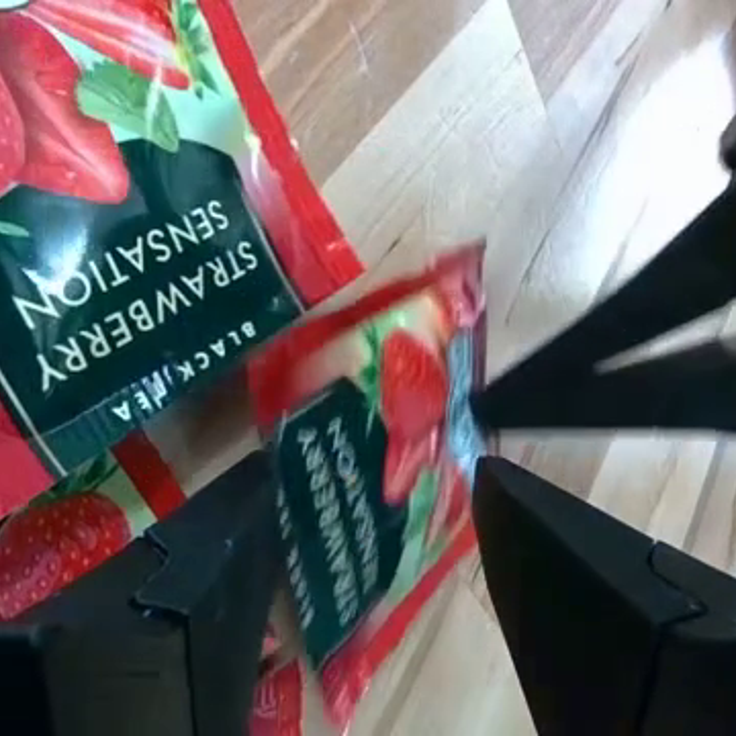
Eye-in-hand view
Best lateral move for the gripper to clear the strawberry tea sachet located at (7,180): right.
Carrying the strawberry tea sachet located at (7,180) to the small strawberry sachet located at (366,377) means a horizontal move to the right in the frame.
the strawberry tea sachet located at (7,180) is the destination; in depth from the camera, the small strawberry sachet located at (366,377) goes closer
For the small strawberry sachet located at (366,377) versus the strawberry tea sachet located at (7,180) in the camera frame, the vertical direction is down.
